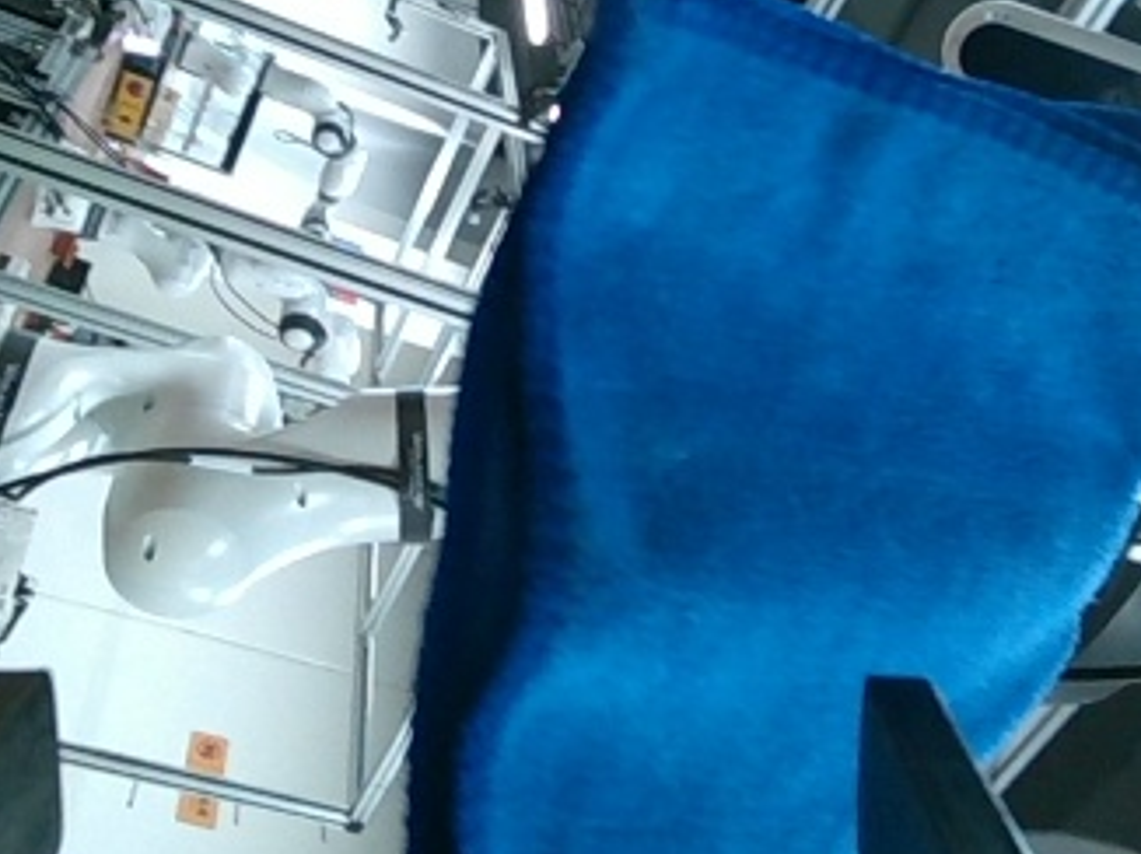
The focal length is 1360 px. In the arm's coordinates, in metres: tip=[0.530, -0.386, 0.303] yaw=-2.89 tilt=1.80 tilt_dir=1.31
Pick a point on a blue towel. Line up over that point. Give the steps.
Blue towel: at (852, 330)
Going straight down, the gripper lands: left of the picture
Gap right in the picture ≈ 0.037 m
Gap up in the picture ≈ -0.059 m
Picture right, in the arm's axes = (cos(yaw), sin(yaw)) = (cos(-2.89), sin(-2.89)) = (-0.969, -0.249)
Picture up, in the arm's axes = (-sin(yaw), cos(yaw)) = (0.249, -0.969)
Move = gap right * picture right + gap up * picture up = 0.037 * (-0.969, -0.249) + (-0.059) * (0.249, -0.969) = (-0.051, 0.048) m
Target = tip + move = (0.530, -0.386) + (-0.051, 0.048) = (0.479, -0.338) m
Length of the move = sqrt((-0.051)^2 + 0.048^2) = 0.070 m
Lined up before the move (within 0.02 m)? 0.070 >= 0.02, so no
